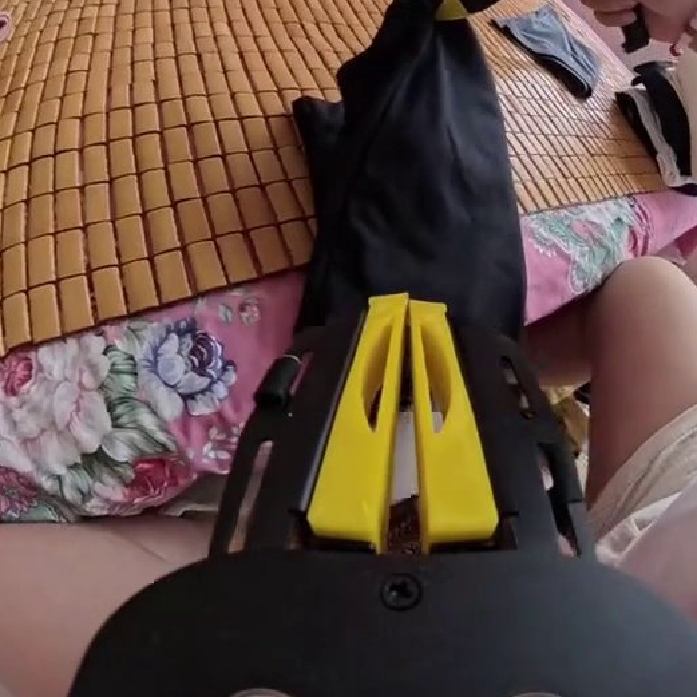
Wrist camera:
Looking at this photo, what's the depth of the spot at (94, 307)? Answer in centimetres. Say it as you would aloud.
twenty-six centimetres

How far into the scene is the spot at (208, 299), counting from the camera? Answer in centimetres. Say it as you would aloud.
twenty-nine centimetres

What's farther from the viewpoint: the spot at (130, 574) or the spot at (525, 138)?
the spot at (525, 138)

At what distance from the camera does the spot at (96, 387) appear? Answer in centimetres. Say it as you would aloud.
twenty-five centimetres

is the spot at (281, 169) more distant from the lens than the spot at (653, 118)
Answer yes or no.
no

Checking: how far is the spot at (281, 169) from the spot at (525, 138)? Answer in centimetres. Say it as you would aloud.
thirty-eight centimetres

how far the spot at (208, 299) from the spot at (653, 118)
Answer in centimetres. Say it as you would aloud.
ninety-eight centimetres

